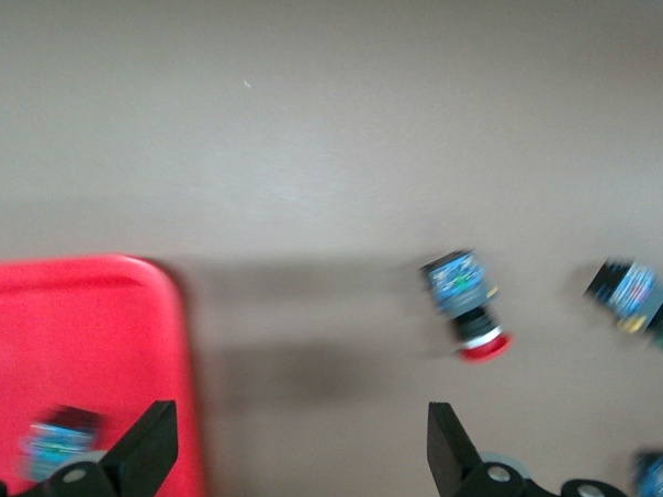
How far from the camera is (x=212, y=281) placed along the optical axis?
0.318m

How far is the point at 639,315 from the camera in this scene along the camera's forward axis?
32.8 centimetres

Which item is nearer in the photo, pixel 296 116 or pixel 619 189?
pixel 296 116

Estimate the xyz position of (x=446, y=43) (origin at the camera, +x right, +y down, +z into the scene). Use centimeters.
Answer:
(8.7, -15.5, 32.0)

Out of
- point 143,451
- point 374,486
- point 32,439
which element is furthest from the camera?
point 374,486

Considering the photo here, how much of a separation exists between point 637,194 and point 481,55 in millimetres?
171

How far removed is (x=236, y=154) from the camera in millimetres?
313

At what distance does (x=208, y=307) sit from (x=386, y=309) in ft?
0.449

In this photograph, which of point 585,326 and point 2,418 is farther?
point 585,326

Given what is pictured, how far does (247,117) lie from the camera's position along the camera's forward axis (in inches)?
12.26

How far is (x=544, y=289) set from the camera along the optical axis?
1.124ft

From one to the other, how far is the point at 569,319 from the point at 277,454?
0.260 meters

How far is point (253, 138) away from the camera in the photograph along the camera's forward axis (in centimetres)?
31.3

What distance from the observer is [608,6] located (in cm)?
33.0

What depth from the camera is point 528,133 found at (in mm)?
332

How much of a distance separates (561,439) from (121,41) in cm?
46.5

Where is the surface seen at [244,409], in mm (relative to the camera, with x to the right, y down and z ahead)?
(-68, 125, 328)

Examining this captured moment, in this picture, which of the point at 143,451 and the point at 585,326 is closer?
the point at 143,451

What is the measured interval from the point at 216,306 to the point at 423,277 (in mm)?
160

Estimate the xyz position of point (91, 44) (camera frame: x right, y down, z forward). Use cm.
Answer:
(-17.0, -14.5, 29.9)

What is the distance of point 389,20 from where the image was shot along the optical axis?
31.6 cm

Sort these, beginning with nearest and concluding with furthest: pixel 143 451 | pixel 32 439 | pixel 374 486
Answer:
pixel 143 451 → pixel 32 439 → pixel 374 486

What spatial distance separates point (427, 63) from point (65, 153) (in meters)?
0.273
